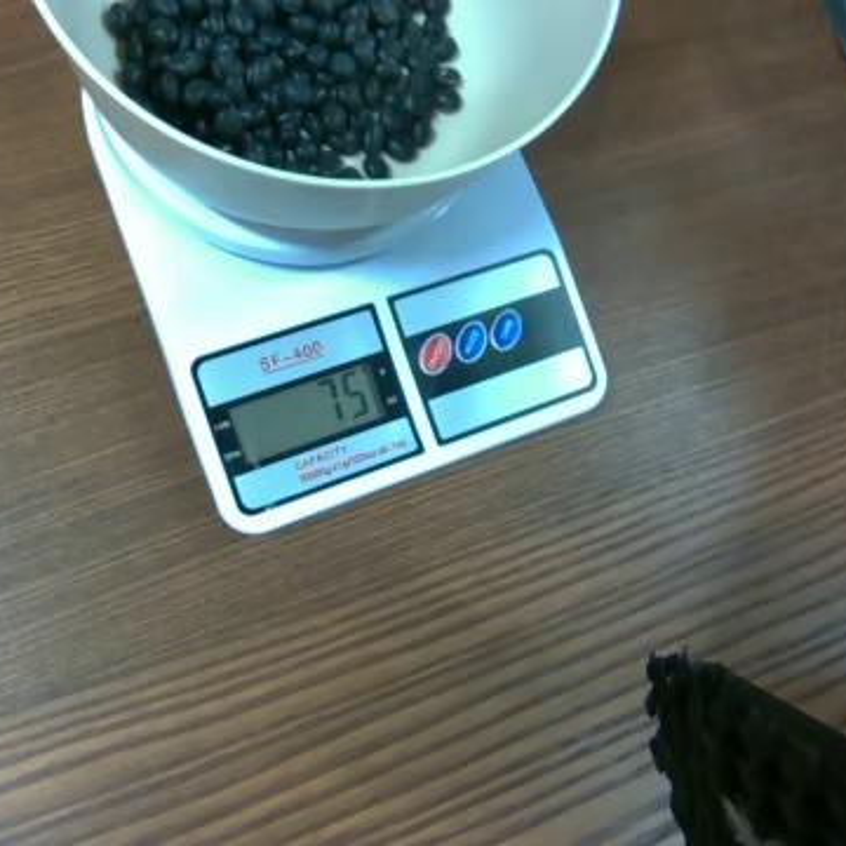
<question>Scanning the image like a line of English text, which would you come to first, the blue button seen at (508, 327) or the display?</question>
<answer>The display.</answer>
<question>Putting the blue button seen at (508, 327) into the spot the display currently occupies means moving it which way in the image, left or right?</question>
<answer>Left.</answer>
